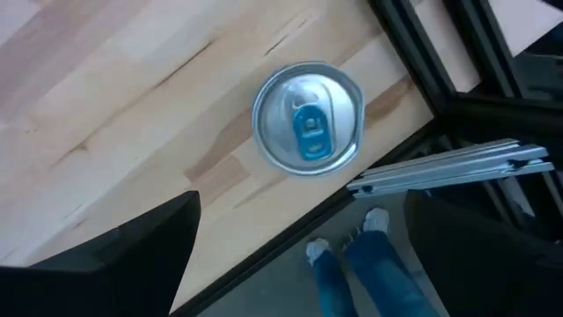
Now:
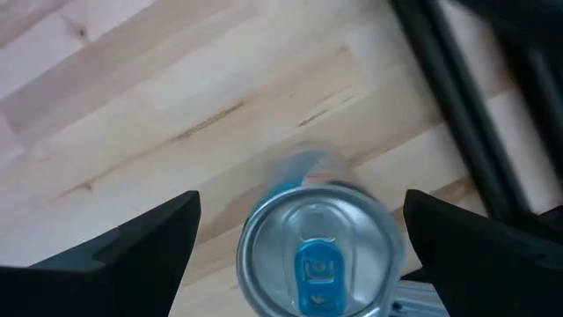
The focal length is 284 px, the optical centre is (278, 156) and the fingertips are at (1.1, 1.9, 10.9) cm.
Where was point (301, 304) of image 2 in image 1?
[302, 154]
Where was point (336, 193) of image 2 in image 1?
[312, 68]
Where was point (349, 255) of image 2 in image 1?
[328, 111]
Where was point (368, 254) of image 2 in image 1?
[340, 108]
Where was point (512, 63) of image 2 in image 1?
out of view
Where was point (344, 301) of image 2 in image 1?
[332, 145]
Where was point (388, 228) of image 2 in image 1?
[351, 87]
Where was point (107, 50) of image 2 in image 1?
[68, 7]
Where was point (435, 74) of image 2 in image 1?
out of view
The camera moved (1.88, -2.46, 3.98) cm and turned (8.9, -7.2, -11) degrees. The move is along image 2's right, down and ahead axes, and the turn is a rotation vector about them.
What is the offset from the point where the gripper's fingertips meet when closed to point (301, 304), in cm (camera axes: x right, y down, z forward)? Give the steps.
Same point in image 1: (302, 154)
Lens distortion: small
Corrected for the turn = (302, 154) rotated by (-8.9, 7.2, 11) degrees = (335, 207)
Parallax in y = 207 - 304 = -97 px
Pixels from centre = 207 - 156 = 51 px
Depth = (focal length * move down - pixels from centre * move ahead) / parallax = (284 * (-2.46) - 51 * 3.98) / (-97) = (-698.64 - 202.98) / (-97) = -901.62 / (-97) = 9.3 cm
Right of the camera = (x - centre x) * depth / focal length = (301 - 278) * 9.3 / 284 = 0.8 cm
Down from the camera = (y - centre y) * depth / focal length = (304 - 156) * 9.3 / 284 = 4.8 cm
Offset = (right, down, depth) - fingertips = (0.8, 4.8, 9.3) - (1.1, 1.9, 10.9) = (-0.3, 2.9, -1.6) cm
Would closing now pinch that exact spot? no
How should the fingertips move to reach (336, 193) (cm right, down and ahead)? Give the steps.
Same point in image 1: (312, 68)
Lens distortion: small
Corrected for the turn = (312, 68) rotated by (-8.9, 7.2, 11) degrees = (359, 124)
Parallax in y = 124 - 193 = -69 px
Pixels from centre = 124 - 156 = -32 px
Depth = (focal length * move down - pixels from centre * move ahead) / parallax = (284 * (-2.46) - (-32) * 3.98) / (-69) = (-698.64 - (-127.36)) / (-69) = -571.28 / (-69) = 8.3 cm
Right of the camera = (x - centre x) * depth / focal length = (336 - 278) * 8.3 / 284 = 1.7 cm
Down from the camera = (y - centre y) * depth / focal length = (193 - 156) * 8.3 / 284 = 1.1 cm
Offset = (right, down, depth) - fingertips = (1.7, 1.1, 8.3) - (1.1, 1.9, 10.9) = (0.6, -0.8, -2.6) cm
Would closing now pinch that exact spot? maybe
